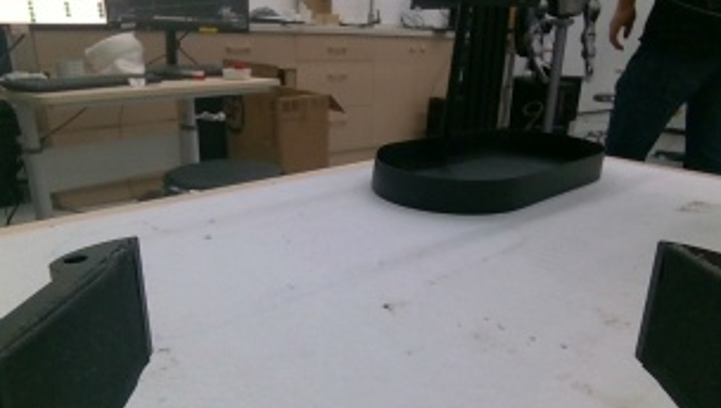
Can you measure the tray at (485, 167) to the point at (240, 134)? Roughly is fine.
The direct distance between the tray at (485, 167) and the point at (240, 134) works out to 2.2 meters.
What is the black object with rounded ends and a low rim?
A tray
For this photo, is the tray at (485, 167) or the point at (530, 72) closer to the camera?
In the depth comparison of the tray at (485, 167) and the point at (530, 72), the closer one is the tray at (485, 167).
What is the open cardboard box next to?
The wooden drawers
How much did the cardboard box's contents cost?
The photo can't show what the box's contents cost.
What is the distance between the camera and the point at (269, 134)? Roughly is fine.
From the lens, the point at (269, 134) is about 2.4 meters away.
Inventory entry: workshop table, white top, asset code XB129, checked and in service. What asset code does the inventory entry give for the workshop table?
The entry gives the asset code XB129.
